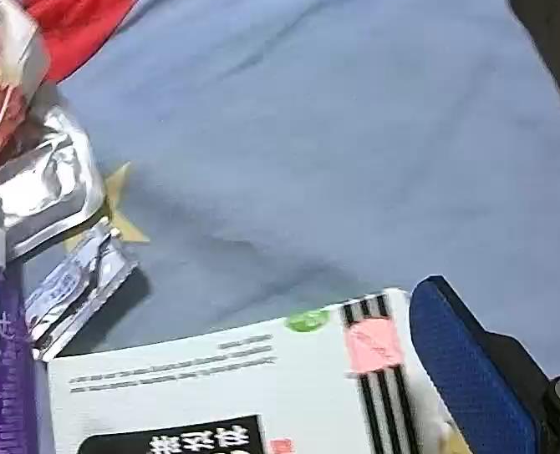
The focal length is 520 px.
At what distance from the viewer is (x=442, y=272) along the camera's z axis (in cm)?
18.5

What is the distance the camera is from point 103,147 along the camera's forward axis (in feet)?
0.68

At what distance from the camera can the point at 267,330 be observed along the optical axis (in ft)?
0.54

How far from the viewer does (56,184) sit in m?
0.20

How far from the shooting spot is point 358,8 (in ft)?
0.72

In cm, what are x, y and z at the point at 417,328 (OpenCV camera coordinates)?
(3.3, 2.5, 11.9)

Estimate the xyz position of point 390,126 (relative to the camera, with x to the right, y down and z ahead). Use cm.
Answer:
(4.6, -4.0, 20.5)

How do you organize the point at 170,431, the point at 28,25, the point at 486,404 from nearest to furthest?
the point at 486,404, the point at 170,431, the point at 28,25

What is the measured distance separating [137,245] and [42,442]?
0.09 metres

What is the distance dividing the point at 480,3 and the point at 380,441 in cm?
19.5

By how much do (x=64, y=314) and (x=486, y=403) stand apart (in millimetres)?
152

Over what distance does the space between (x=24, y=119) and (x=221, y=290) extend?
0.11 meters

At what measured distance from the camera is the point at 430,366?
0.364ft

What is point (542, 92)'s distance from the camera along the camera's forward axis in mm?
203

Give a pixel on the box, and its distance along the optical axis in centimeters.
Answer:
(243, 434), 15.5 centimeters

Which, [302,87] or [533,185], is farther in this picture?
[302,87]

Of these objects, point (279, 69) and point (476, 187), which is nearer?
point (476, 187)

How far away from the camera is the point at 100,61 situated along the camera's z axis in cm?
22.5
